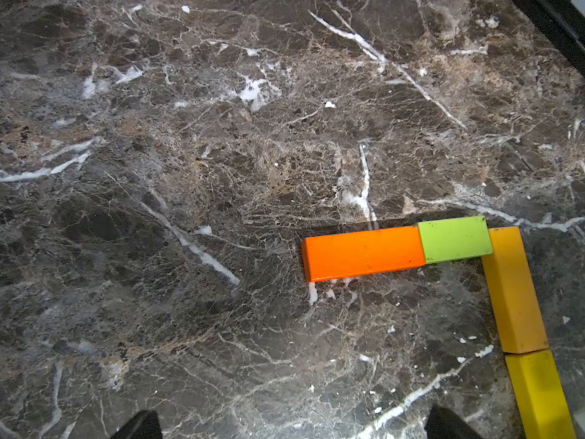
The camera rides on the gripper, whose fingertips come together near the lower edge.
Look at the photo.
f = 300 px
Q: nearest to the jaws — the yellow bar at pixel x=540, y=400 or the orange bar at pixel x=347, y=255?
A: orange bar
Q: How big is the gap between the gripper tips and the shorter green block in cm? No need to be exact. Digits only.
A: 19
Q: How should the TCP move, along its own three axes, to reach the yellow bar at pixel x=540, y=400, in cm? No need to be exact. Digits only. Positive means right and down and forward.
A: 18, 10, 8
